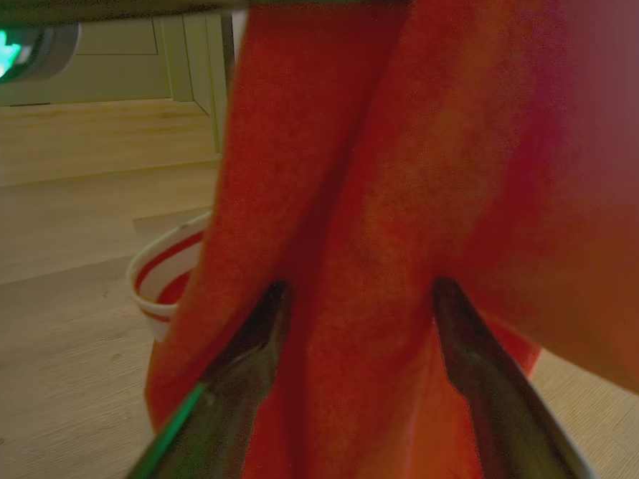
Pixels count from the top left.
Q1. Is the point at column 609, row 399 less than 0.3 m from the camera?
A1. no

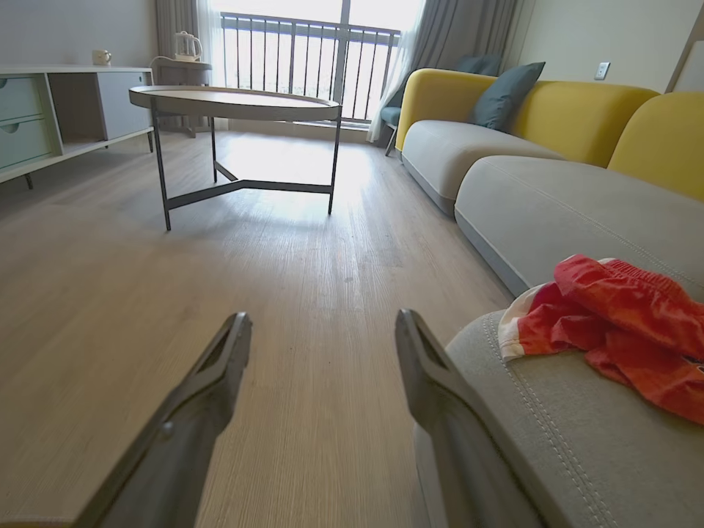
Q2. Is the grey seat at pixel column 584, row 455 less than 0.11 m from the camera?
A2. no

